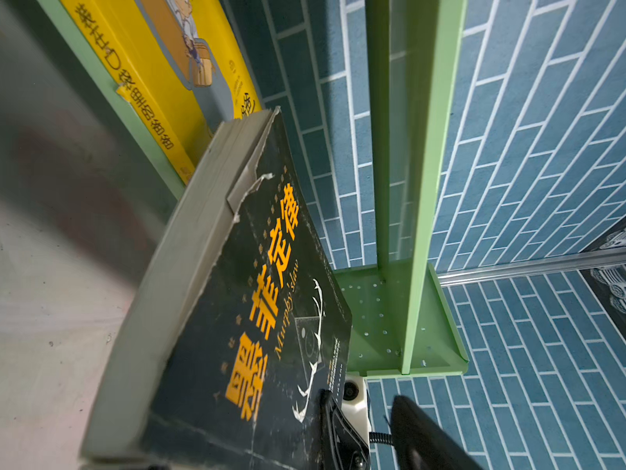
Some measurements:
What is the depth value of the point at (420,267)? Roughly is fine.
Roughly 22 cm
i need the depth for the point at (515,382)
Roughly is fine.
Roughly 71 cm
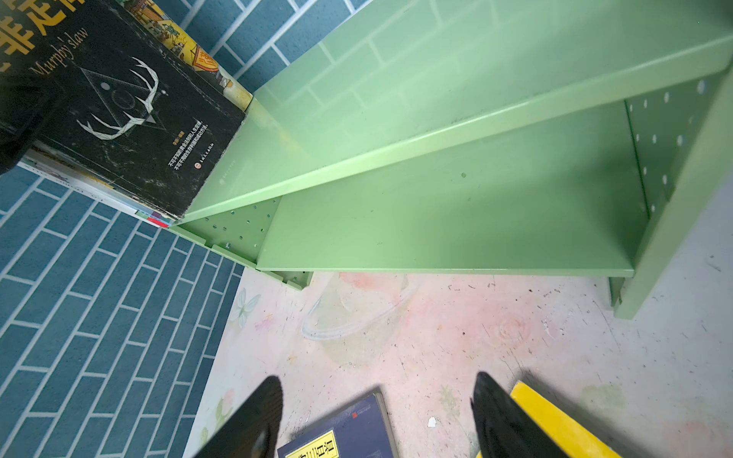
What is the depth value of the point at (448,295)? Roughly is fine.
Roughly 37 cm
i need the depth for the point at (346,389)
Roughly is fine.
Roughly 40 cm
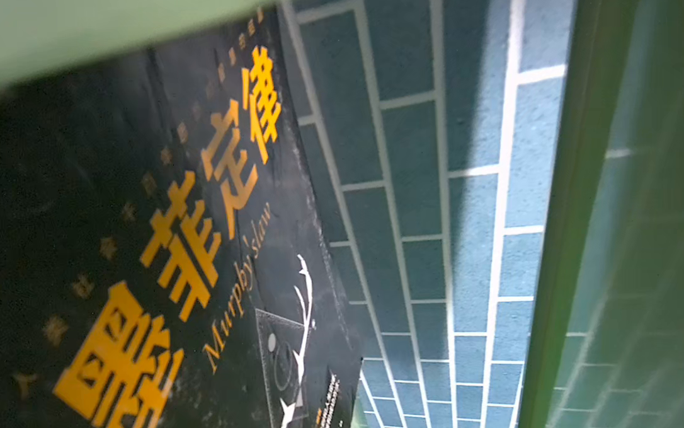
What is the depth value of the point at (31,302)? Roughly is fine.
Roughly 6 cm
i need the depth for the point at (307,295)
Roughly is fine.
Roughly 18 cm
